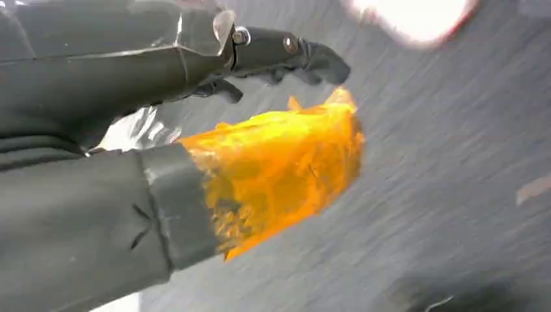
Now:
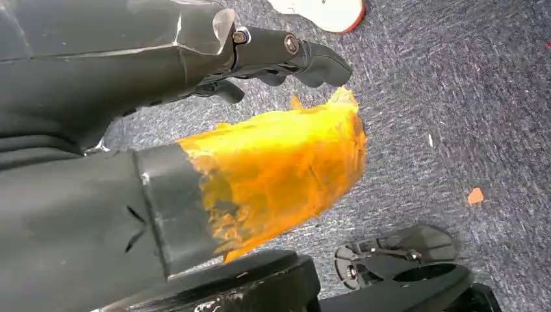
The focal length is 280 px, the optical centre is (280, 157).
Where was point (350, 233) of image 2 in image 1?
[402, 276]
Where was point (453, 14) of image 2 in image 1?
out of view
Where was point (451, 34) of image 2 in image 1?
out of view
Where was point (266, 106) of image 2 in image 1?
hidden
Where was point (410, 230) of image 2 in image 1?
[481, 294]
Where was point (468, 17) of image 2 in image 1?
out of view
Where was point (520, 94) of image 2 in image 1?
out of view
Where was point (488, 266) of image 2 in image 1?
out of view
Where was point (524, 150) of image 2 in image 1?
out of view
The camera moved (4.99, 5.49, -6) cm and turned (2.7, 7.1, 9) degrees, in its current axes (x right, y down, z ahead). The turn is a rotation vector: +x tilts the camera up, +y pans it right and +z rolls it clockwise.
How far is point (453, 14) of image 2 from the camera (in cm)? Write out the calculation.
Match in image 1: out of view, so can't triangulate
Depth ~ 54.9 cm
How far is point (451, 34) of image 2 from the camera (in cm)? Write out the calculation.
Match in image 1: out of view, so can't triangulate
Depth ~ 54.8 cm
